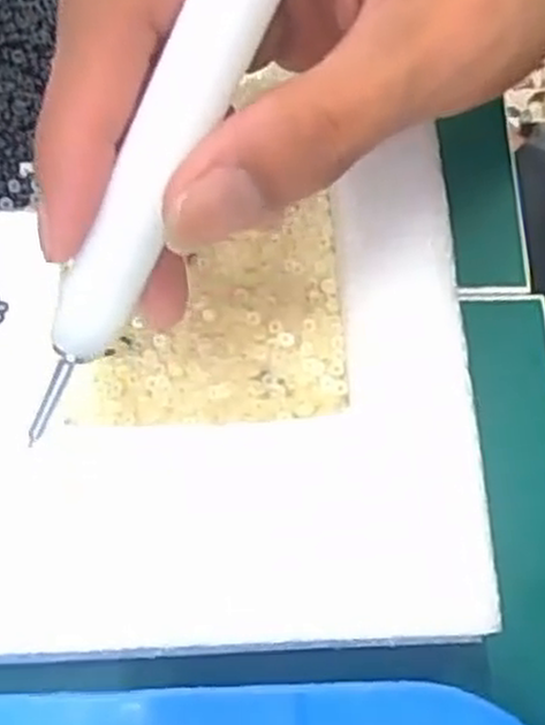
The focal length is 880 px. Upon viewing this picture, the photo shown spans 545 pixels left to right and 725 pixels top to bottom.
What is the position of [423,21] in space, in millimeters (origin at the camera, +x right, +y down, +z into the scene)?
(28, -64, 168)

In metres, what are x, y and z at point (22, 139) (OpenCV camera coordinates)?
(-0.069, -0.062, 0.239)

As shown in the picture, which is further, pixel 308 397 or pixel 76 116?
pixel 308 397

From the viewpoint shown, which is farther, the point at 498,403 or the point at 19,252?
the point at 498,403

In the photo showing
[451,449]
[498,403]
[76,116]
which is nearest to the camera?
[76,116]

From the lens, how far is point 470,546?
0.200 m

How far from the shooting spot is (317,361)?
221 mm

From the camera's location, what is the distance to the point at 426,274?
221 millimetres

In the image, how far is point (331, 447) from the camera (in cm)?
20.6

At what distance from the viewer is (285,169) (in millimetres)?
166

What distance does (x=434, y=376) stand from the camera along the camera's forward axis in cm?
21.1

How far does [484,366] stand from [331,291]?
5.1 cm

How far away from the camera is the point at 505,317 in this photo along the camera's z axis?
0.251 m

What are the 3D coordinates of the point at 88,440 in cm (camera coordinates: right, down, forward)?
(-4.3, 1.8, 20.3)

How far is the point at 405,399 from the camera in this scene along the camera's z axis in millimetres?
210

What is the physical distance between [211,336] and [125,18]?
0.281 ft

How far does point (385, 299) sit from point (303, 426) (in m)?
0.039

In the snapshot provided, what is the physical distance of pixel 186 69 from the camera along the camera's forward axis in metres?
0.165

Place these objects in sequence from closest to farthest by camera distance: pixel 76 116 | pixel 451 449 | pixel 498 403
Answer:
pixel 76 116 < pixel 451 449 < pixel 498 403

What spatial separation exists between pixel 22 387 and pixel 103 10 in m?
0.091

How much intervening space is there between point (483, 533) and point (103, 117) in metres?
0.122
